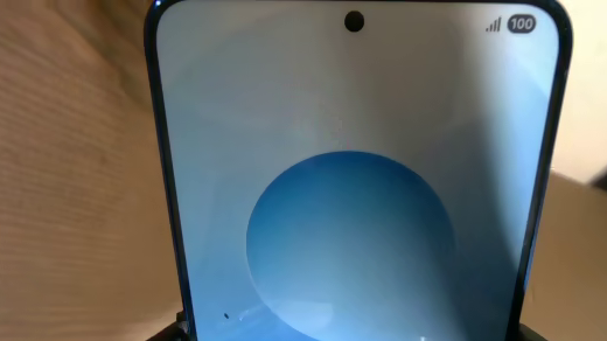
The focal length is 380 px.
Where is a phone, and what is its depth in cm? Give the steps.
Location: (357, 115)
Opposite edges: (169, 210), (539, 210)
Size in the image = 539 − 169 = 370 px
Physical size ≈ 7.4 cm
Depth = focal length × physical size / size in the image = 380 × 7.4 / 370 = 7.6 cm
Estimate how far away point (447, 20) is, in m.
0.064
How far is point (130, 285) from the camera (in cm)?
27.1
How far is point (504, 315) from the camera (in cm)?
8.2
